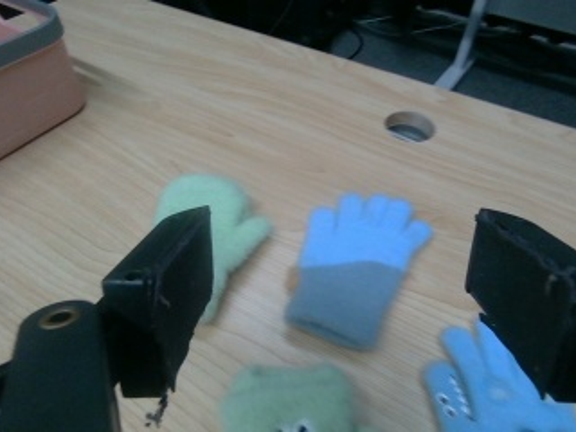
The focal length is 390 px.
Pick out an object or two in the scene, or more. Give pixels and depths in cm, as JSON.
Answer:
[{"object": "blue glove", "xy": [357, 261], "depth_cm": 26.3}]

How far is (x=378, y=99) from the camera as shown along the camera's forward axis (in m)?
0.412

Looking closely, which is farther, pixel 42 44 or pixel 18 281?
pixel 42 44

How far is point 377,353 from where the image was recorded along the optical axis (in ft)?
0.771

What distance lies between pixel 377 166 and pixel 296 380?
0.675 ft

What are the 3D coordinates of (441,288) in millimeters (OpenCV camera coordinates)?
(105, 50, 263)

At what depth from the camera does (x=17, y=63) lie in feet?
1.066

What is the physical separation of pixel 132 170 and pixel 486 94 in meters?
1.562

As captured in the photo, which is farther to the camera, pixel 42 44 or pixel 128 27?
pixel 128 27

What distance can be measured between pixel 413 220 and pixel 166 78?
1.025ft

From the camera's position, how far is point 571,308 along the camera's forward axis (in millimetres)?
66

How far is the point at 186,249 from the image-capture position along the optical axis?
8.3cm

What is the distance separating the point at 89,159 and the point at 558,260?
366mm

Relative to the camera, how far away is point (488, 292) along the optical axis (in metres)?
0.091

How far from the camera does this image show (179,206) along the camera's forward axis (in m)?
0.286

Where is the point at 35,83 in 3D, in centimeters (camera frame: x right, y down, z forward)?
(-22.0, -11.5, 34.6)

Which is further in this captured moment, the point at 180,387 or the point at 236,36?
the point at 236,36

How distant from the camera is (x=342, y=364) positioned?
0.231m
